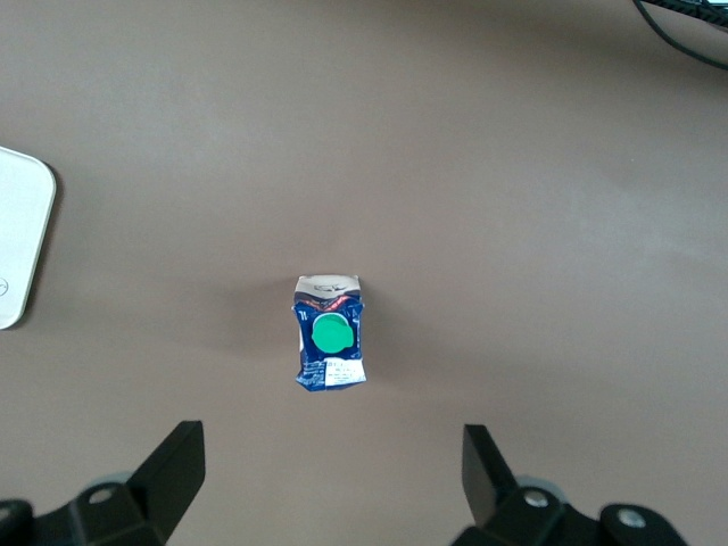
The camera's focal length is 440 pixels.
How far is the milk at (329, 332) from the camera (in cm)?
37.4
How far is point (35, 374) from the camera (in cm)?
56.2
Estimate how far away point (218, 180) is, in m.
0.545
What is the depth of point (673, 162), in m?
0.567
